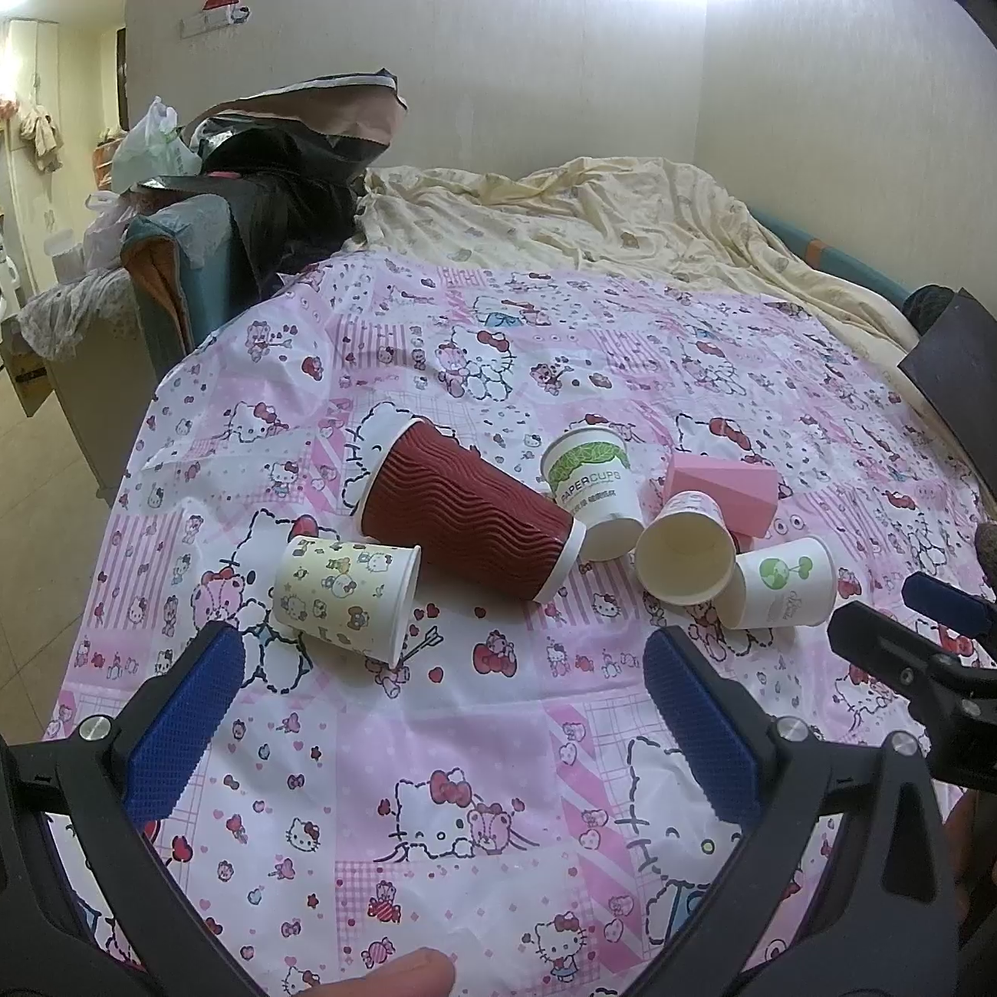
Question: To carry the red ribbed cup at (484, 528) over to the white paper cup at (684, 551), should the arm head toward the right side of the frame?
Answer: yes

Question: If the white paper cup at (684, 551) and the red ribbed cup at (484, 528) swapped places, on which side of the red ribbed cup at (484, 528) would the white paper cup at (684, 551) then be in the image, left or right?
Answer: left

